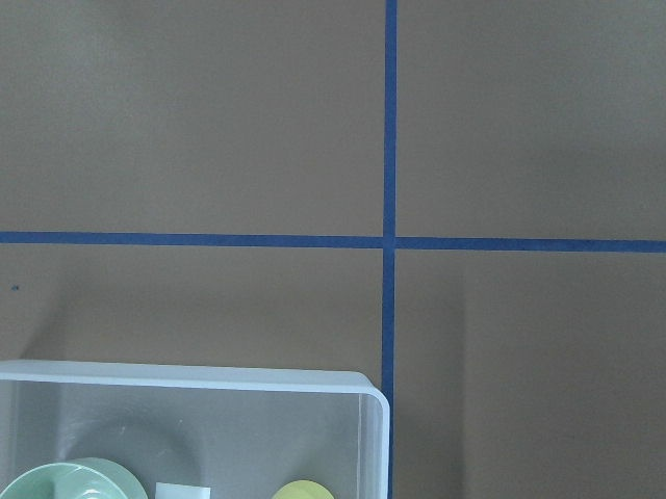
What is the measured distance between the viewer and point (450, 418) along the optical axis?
0.39 m

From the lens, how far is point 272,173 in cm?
40.6

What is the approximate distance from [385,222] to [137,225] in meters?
0.21

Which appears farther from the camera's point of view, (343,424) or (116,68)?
(116,68)

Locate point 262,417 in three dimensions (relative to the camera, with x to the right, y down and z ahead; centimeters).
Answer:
(-5.7, 13.4, 39.2)

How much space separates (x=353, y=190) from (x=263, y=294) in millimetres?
114

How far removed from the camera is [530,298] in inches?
15.37

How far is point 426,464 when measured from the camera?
38.5cm

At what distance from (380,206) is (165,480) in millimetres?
284

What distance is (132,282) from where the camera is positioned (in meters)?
0.41

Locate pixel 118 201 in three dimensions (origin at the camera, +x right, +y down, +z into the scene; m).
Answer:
(-0.182, -0.043, 0.410)

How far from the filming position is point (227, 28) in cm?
41.5

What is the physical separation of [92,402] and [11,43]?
32.1 cm

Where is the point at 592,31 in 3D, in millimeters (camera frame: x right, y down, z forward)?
(216, -185, 402)

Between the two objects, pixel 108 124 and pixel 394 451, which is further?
pixel 108 124

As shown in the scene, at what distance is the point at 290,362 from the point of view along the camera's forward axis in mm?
395

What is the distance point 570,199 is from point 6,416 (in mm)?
499

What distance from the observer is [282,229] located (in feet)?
1.32

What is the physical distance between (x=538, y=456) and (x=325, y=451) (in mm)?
169

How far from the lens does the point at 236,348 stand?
1.305 feet
